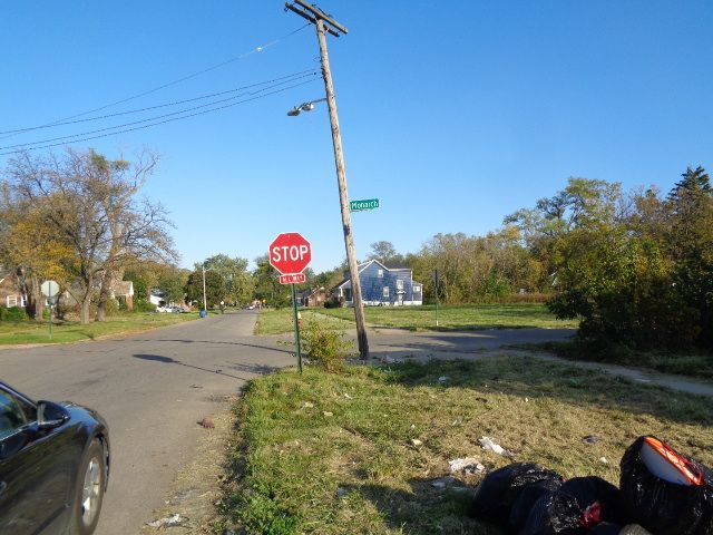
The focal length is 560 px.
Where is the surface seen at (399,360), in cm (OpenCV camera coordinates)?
(106, 230, 1380)

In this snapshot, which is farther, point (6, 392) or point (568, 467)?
point (568, 467)

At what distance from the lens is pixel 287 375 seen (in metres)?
11.0

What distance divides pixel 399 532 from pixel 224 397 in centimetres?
681

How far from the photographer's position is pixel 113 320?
47.9 m

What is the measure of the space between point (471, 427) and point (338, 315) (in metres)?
40.0

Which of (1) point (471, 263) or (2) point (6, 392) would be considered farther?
(1) point (471, 263)

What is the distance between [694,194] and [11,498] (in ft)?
154

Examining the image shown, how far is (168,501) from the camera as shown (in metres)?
4.95

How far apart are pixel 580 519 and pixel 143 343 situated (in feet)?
73.3

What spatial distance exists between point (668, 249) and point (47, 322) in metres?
45.5

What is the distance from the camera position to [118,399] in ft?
32.3

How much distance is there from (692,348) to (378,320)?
76.0ft

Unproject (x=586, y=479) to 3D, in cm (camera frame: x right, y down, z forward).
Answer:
(143, 132, 348)

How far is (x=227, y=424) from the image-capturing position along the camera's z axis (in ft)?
25.8

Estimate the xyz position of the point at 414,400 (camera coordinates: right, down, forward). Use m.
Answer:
(0.87, 1.99, 8.33)

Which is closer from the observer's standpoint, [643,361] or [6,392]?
[6,392]

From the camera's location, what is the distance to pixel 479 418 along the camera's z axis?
6977mm

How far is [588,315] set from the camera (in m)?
15.2

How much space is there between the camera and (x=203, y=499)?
16.1ft

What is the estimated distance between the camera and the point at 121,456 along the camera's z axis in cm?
634

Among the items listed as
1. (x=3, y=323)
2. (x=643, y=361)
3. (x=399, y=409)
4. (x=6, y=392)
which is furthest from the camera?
(x=3, y=323)

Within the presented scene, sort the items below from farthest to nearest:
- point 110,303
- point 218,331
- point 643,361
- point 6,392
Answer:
point 110,303 → point 218,331 → point 643,361 → point 6,392
